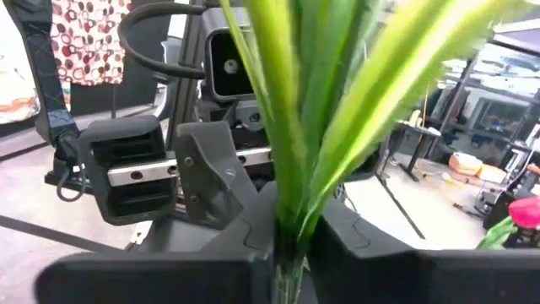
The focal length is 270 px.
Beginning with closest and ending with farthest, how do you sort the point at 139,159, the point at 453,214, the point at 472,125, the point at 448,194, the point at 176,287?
the point at 176,287 < the point at 139,159 < the point at 453,214 < the point at 448,194 < the point at 472,125

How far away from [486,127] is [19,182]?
5.918 metres

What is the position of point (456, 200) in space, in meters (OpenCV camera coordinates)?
(2.562, 0.689, 3.706)

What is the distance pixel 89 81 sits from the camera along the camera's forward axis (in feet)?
9.883

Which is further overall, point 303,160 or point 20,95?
point 20,95

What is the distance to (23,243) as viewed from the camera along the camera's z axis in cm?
141.4

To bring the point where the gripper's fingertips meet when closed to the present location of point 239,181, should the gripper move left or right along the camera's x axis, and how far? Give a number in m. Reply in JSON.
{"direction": "left", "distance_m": 0.026}

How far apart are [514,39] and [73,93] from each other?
603.6cm

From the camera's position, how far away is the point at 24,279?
1.236 metres

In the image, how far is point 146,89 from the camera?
3.752m

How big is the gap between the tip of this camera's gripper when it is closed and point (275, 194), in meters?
0.020

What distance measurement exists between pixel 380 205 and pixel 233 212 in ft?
10.567

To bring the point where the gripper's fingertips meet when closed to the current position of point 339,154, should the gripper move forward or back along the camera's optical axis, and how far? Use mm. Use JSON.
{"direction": "back", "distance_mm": 36}

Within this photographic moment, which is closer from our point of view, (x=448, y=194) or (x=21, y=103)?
(x=21, y=103)

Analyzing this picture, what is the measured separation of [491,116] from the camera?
441.6 cm

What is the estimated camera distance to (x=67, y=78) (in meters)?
2.786

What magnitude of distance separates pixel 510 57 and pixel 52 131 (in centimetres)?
569.1

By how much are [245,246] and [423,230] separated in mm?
3157

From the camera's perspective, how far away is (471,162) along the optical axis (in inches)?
182.03

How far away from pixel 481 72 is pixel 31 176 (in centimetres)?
582.2

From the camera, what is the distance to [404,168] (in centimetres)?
460.5

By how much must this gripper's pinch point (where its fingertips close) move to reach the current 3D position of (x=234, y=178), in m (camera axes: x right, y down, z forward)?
(-0.028, -0.004, 0.033)

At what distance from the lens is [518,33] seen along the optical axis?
4.093m

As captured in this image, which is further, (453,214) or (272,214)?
(453,214)

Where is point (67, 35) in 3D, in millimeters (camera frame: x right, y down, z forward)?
(-1973, -1128, 2672)

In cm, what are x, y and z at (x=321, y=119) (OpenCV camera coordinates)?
(1.4, -0.8, 7.3)

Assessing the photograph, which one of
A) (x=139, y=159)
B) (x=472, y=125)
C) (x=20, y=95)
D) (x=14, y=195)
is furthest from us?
(x=472, y=125)
